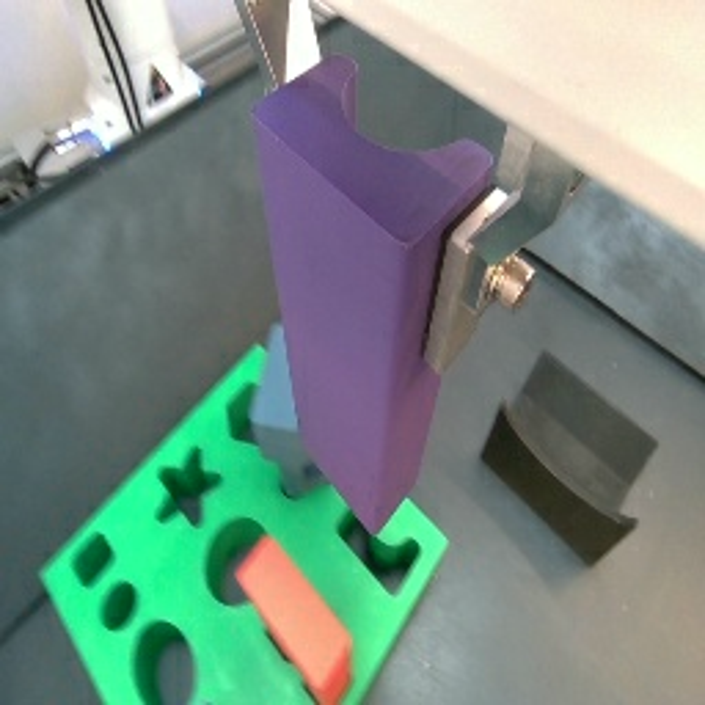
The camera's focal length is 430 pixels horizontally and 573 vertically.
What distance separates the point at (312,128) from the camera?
12.7 centimetres
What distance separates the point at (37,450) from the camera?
36.5 centimetres
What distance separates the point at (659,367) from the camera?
47.8 centimetres
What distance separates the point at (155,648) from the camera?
34.1 centimetres
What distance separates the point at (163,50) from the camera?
53.6 centimetres
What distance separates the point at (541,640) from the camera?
35.5 centimetres
